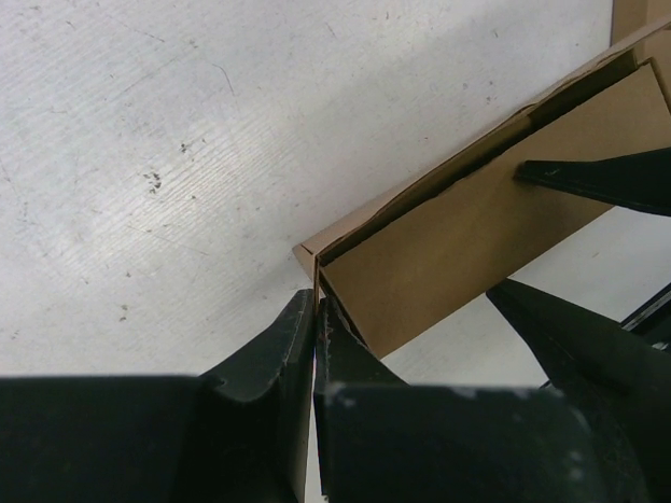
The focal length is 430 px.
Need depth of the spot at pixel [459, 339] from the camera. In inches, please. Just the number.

11.3

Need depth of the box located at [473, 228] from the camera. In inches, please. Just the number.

7.3

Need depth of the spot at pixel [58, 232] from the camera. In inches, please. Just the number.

9.3

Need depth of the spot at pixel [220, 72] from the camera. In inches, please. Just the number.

9.5

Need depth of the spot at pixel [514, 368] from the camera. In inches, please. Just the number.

11.8

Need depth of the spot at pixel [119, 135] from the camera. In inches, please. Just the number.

9.3

